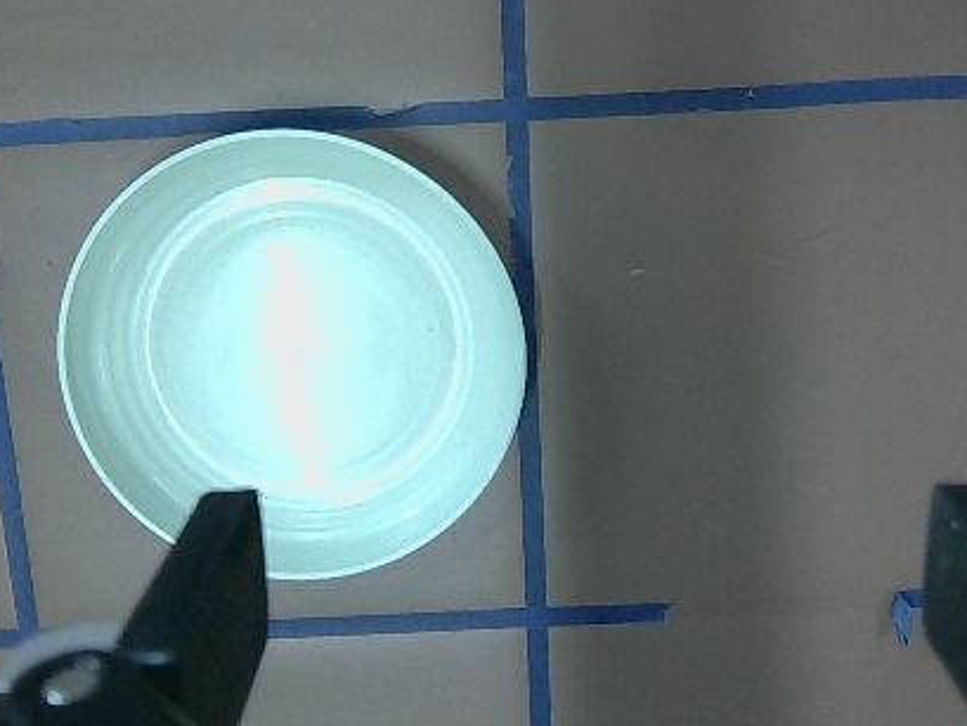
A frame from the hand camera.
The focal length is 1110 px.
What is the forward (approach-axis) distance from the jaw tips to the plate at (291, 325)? Approximately 31.7 centimetres
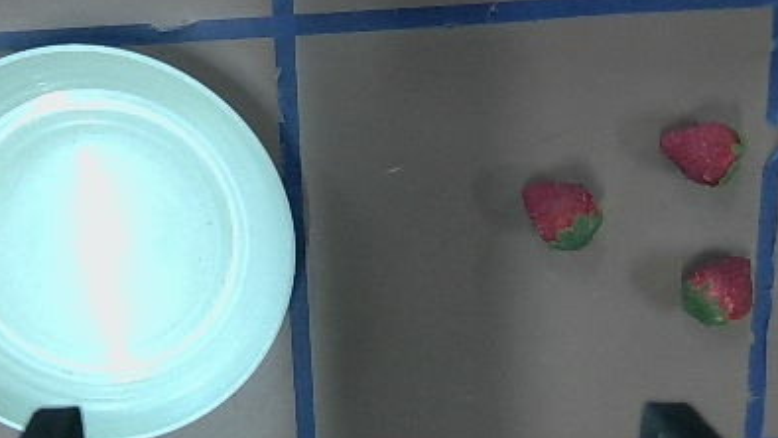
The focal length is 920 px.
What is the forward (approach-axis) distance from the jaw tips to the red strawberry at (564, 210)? Approximately 28.2 centimetres
